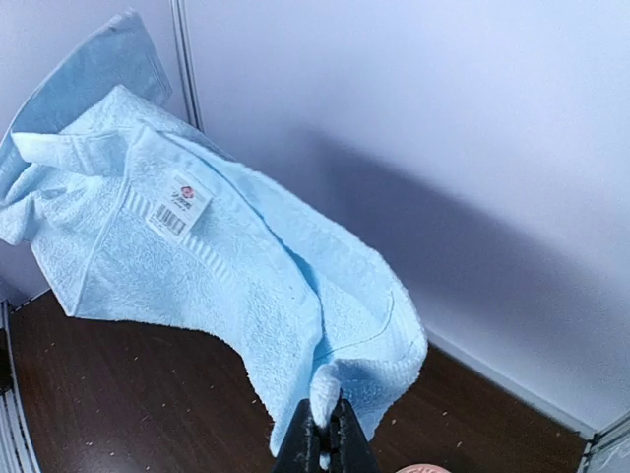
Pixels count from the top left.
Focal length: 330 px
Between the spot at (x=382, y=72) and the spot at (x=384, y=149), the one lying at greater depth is the spot at (x=384, y=149).
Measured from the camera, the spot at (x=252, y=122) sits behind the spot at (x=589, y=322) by 358 millimetres.
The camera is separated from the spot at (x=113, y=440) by 407 millimetres.
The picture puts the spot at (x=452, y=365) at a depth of 527 millimetres.
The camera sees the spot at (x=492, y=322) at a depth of 489 millimetres.
